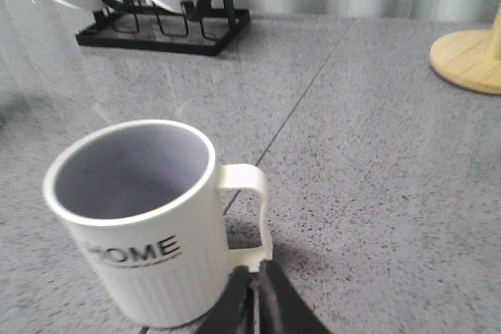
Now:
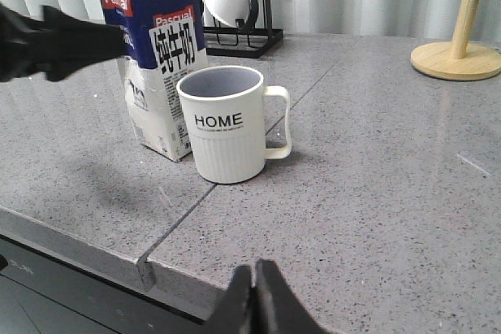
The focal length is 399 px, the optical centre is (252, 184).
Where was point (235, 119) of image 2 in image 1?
[165, 247]
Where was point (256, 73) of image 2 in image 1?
[203, 141]
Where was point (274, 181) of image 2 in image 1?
hidden
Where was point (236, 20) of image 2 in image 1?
[182, 4]
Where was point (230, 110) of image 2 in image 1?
[152, 235]
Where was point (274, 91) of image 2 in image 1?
[237, 176]
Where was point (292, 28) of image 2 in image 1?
[260, 5]
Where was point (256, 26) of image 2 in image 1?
[213, 5]
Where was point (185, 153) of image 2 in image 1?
hidden
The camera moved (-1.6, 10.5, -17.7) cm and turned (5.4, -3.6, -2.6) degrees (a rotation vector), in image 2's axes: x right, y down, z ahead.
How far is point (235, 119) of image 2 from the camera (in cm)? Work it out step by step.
Match in image 1: (165, 247)
Lens distortion: small
With the camera's turn undone = (165, 247) rotated by (-5.4, 3.6, 2.6) degrees = (186, 282)
Shift in y = 282 - 119 = 163 px
Pixels from centre = 282 - 184 = 98 px
Depth = (focal length * move down - pixels from centre * move ahead) / shift = (399 * 10.5 - 98 * (-17.7)) / 163 = (4189.5 - (-1734.6)) / 163 = 5924.1 / 163 = 36.3 cm
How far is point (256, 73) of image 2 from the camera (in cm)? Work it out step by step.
Match in image 1: (203, 141)
Lens distortion: small
With the camera's turn undone = (203, 141) rotated by (-5.4, 3.6, 2.6) degrees = (230, 177)
Shift in y = 177 - 73 = 104 px
Pixels from centre = 177 - 184 = -7 px
Depth = (focal length * move down - pixels from centre * move ahead) / shift = (399 * 10.5 - (-7) * (-17.7)) / 104 = (4189.5 - 123.9) / 104 = 4065.6 / 104 = 39.1 cm
